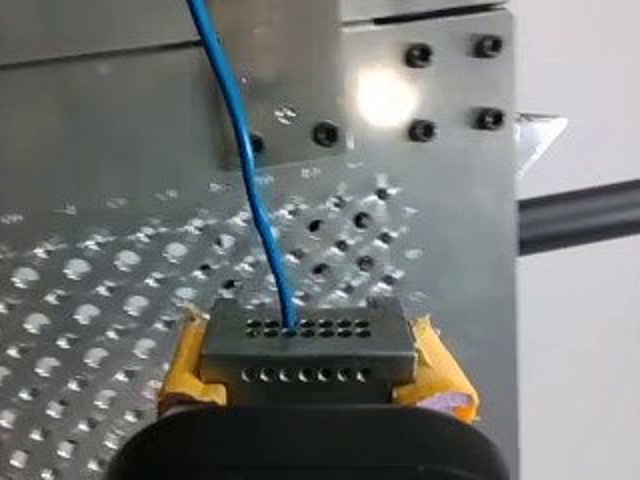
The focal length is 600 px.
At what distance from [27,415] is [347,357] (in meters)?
0.20

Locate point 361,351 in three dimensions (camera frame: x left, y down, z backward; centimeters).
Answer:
(-0.8, 2.1, -11.3)

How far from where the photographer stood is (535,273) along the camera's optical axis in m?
0.33

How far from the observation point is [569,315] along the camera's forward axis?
1.103 ft

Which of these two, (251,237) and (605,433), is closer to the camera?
(251,237)

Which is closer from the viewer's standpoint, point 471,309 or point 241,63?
point 241,63

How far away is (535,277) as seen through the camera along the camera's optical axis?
12.82 inches

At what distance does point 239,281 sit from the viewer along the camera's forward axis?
0.843ft

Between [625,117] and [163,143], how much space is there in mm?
235

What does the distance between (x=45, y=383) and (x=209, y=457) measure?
204 millimetres

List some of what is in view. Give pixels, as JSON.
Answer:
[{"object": "blue cable", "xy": [245, 151]}]

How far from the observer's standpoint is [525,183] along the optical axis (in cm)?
31.5

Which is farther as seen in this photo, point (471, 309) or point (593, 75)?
point (593, 75)

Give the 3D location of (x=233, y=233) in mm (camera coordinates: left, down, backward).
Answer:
(37, -3, -251)

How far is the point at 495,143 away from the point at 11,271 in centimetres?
20.8

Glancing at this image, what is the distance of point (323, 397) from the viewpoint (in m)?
0.11

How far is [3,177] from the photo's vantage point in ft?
0.75

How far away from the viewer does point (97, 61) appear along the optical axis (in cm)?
22.5
